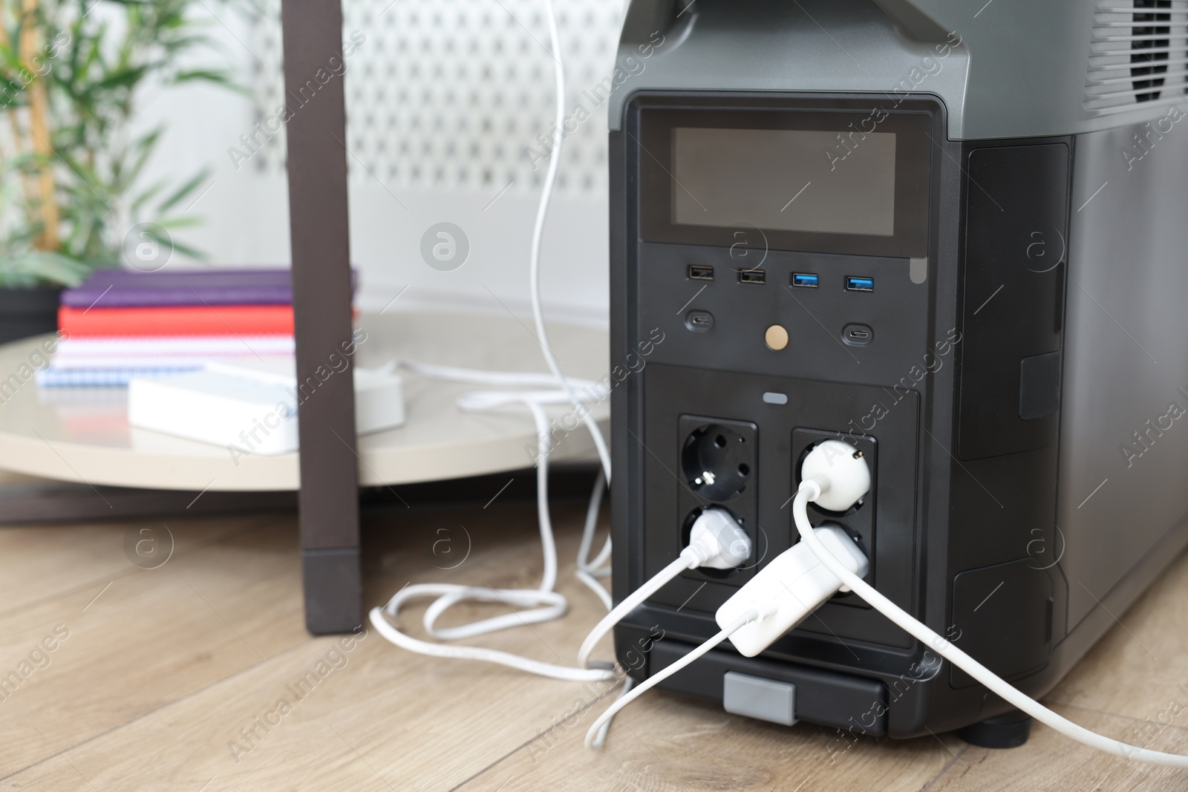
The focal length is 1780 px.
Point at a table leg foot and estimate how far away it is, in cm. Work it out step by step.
Position in the image: (332, 589)
Endpoints: (332, 548), (333, 632)
Size in pixels = √((333 - 332)² + (632 - 548)²) = 84 px
Physical size ≈ 7.1 cm
Depth = focal length · physical size / size in pixels = 1780 · 7.1 / 84 = 150.5 cm
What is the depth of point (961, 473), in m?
1.25
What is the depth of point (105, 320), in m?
1.80
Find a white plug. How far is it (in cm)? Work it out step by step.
Position in the image: (790, 589)
Endpoints: (730, 635), (853, 540)
Size in pixels = √((853 - 730)² + (635 - 540)²) = 155 px
Physical size ≈ 11.1 cm
Depth = focal length · physical size / size in pixels = 1780 · 11.1 / 155 = 127.5 cm
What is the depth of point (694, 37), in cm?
128.6
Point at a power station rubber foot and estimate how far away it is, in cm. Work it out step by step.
Position in the image: (998, 732)
Endpoints: (959, 736), (1030, 726)
Size in pixels = √((1030 - 959)² + (736 - 726)²) = 72 px
Physical size ≈ 5.4 cm
Depth = focal length · physical size / size in pixels = 1780 · 5.4 / 72 = 133.5 cm
